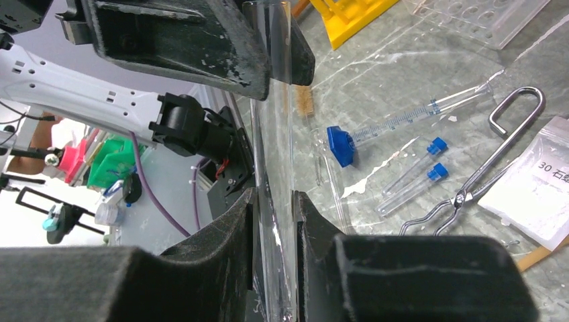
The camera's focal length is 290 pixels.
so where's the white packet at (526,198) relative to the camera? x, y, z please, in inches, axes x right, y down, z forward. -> (7.6, 1.2, 9.3)
